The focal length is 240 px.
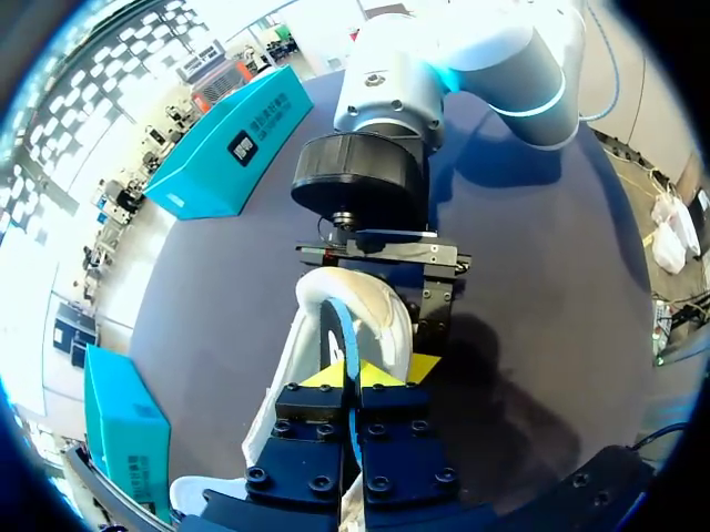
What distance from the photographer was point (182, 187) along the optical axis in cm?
31.3

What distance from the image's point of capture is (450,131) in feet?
0.956

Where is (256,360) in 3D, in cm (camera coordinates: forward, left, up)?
(24.5, 11.3, -10.5)

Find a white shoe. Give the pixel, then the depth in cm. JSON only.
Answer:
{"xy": [373, 306], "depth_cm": 11.3}

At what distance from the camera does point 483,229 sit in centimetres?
21.7

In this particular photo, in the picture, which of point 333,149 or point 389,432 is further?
point 333,149

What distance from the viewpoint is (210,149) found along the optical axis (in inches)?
11.33

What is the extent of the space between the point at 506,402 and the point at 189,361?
0.413 meters

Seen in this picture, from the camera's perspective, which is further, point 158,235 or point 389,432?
point 158,235

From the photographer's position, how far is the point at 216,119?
503 millimetres

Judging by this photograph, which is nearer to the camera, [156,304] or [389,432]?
[389,432]

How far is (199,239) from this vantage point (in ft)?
1.313

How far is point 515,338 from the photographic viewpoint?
6.50 inches

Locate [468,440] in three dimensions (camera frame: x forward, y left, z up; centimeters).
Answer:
(14.3, -9.8, -14.4)

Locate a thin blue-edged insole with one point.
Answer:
(336, 333)

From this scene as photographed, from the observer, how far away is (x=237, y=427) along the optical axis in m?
0.215

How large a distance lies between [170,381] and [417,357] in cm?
41.3

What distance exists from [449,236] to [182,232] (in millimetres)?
565

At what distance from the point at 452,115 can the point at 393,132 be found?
0.896 ft
